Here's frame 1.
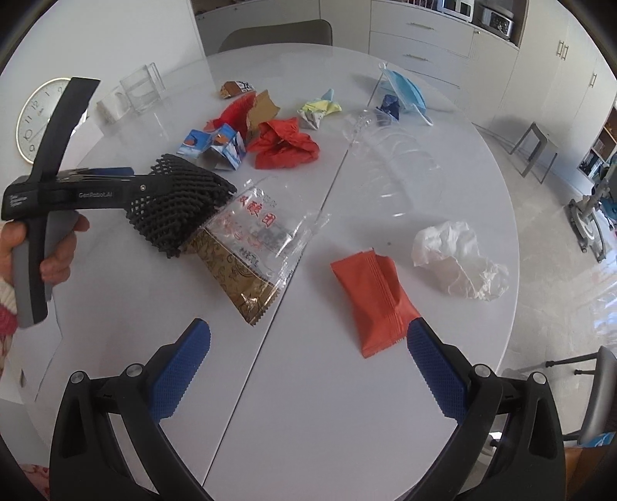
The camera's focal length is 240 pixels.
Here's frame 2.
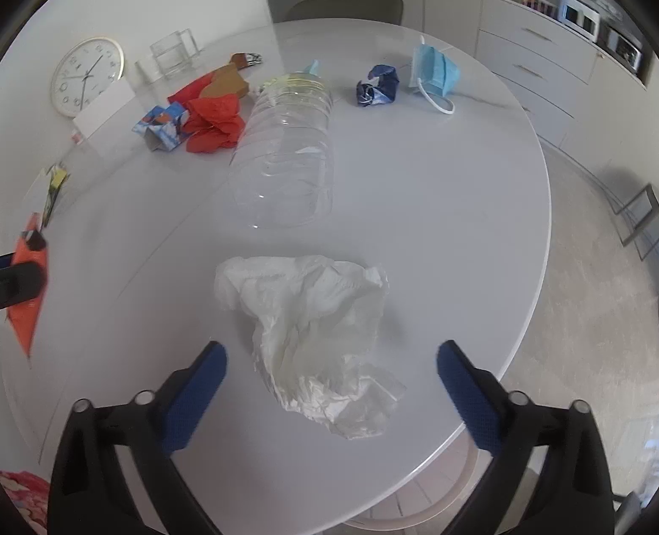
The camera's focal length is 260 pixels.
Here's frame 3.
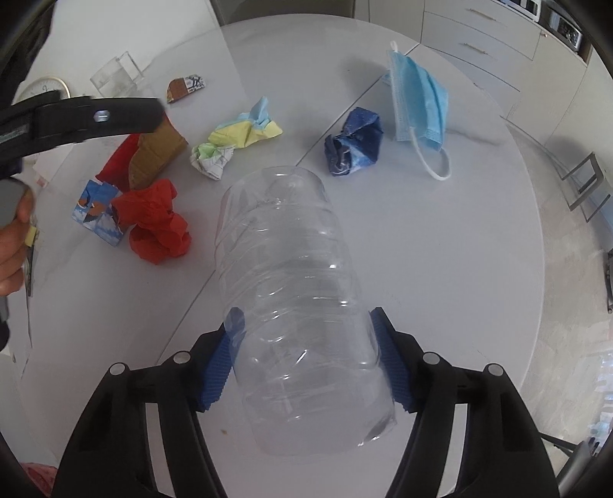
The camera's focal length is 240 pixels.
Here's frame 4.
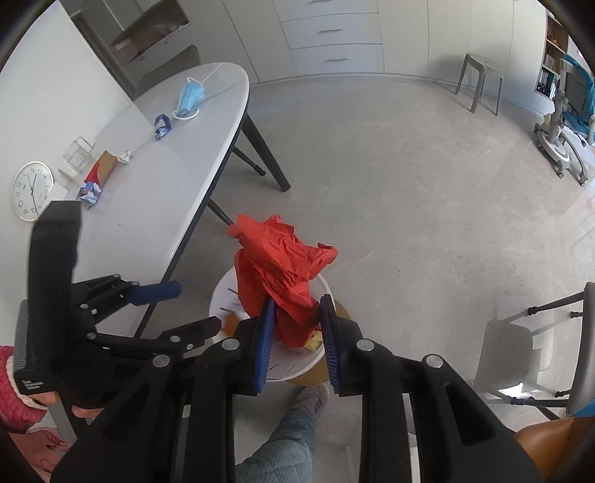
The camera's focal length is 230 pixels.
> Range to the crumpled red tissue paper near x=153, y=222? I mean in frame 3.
148 mm.
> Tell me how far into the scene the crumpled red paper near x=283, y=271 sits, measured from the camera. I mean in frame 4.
107 mm.
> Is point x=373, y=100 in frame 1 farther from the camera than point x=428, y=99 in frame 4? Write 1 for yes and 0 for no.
0
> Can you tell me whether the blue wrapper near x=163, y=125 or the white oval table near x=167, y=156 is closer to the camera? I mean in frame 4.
The white oval table.
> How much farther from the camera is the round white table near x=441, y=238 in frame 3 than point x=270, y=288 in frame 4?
30 mm.
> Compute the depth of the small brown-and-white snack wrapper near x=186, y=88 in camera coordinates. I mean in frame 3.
259 mm.
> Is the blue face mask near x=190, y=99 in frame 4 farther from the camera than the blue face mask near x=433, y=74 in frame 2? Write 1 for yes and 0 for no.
1
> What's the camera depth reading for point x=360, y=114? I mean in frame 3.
144 mm.
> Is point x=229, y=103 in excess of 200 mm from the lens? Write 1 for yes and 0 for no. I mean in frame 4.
1
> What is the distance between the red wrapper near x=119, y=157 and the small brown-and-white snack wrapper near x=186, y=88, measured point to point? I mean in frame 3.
176 mm.
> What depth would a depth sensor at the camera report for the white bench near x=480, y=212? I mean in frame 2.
159 mm.
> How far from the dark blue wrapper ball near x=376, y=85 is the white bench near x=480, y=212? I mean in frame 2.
176 mm.
